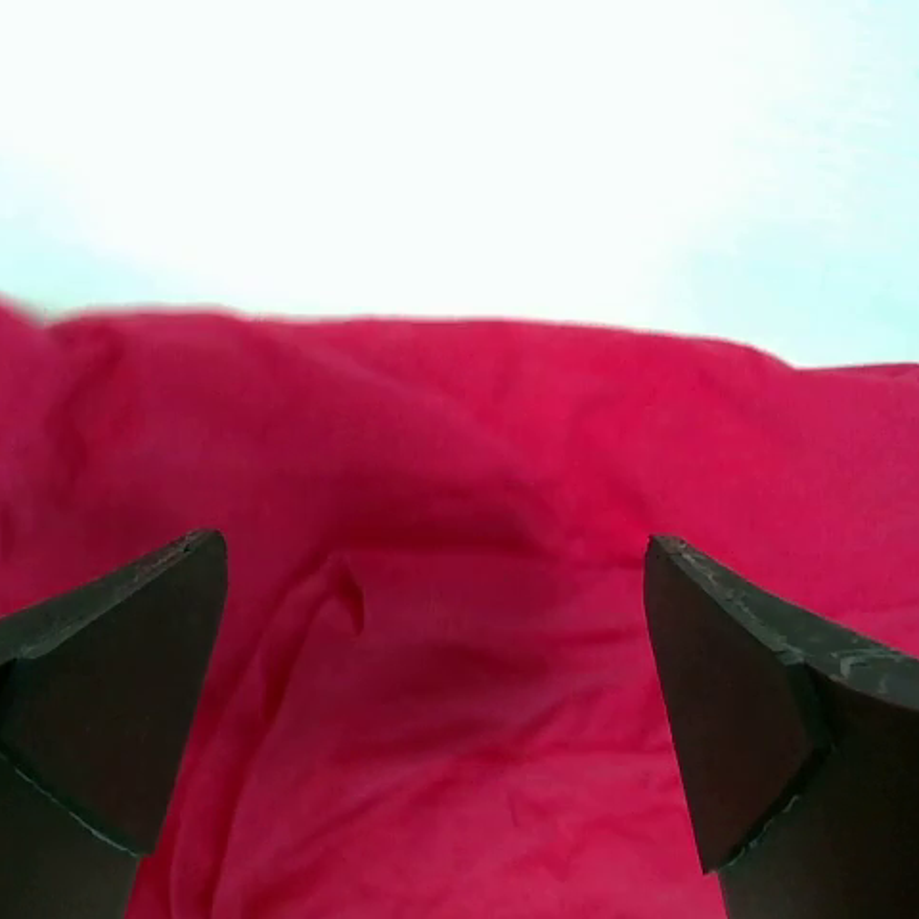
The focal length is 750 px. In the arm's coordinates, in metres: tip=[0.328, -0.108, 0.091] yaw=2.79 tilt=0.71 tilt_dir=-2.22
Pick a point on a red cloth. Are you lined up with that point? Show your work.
Red cloth: pixel (431, 738)
Where the gripper would land, going straight down: (383, 474)
Error right in the image: about 0.014 m
Error up in the image: about -0.088 m
Image right, in the arm's axes = (cos(yaw), sin(yaw)) = (cos(2.79), sin(2.79)) = (-0.939, 0.344)
Image up, in the arm's axes = (-sin(yaw), cos(yaw)) = (-0.344, -0.939)
Move = error right * image right + error up * image up = 0.014 * (-0.939, 0.344) + (-0.088) * (-0.344, -0.939) = (0.017, 0.087) m
New position = tip + move = (0.328, -0.108) + (0.017, 0.087) = (0.345, -0.021) m
Length of the move = sqrt(0.017^2 + 0.087^2) = 0.089 m
Lined up (within 0.02 m)? 0.089 >= 0.02, so no
